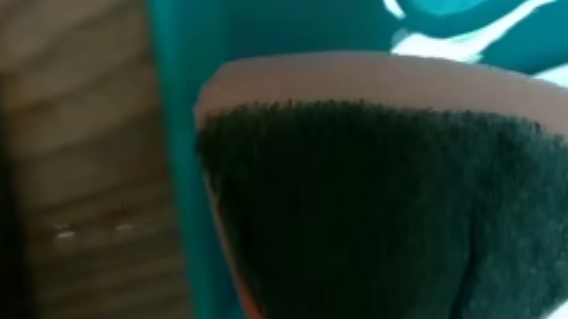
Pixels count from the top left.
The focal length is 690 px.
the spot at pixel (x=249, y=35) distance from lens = 0.164 m
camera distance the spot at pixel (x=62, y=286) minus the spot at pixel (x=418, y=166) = 0.090 m
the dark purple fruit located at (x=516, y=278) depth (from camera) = not in this picture
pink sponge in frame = yes
